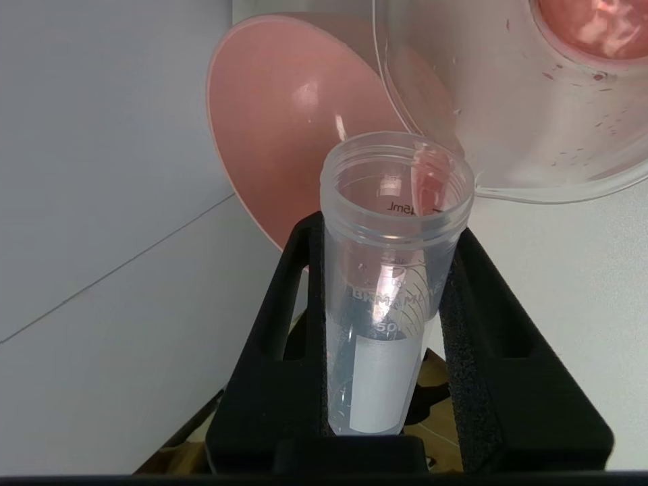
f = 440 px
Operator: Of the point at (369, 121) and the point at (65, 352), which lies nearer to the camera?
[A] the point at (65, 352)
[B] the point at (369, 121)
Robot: B
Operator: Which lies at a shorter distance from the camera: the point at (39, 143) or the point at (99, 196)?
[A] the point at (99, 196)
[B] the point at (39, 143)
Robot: B
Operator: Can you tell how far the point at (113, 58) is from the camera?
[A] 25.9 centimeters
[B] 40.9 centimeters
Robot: A
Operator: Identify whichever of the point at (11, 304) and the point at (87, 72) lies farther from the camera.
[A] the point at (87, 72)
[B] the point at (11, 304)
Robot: B
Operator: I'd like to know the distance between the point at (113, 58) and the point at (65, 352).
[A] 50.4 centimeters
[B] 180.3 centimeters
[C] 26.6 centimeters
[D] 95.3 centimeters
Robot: C
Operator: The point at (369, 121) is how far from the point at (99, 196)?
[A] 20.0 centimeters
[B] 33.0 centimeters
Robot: A
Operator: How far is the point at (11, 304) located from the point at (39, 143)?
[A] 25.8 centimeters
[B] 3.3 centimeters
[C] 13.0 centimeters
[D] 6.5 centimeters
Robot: C
